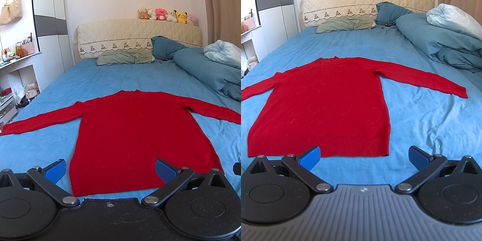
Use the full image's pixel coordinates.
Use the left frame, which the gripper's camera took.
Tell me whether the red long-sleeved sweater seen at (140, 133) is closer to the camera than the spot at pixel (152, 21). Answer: yes
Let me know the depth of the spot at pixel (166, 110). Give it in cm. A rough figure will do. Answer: around 53 cm
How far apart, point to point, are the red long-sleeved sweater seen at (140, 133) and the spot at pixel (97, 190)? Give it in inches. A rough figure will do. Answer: around 8 in
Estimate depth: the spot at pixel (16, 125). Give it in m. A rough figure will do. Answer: around 0.47 m
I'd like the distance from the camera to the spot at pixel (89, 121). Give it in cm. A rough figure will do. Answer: around 47 cm
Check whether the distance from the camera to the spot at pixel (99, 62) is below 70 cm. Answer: no
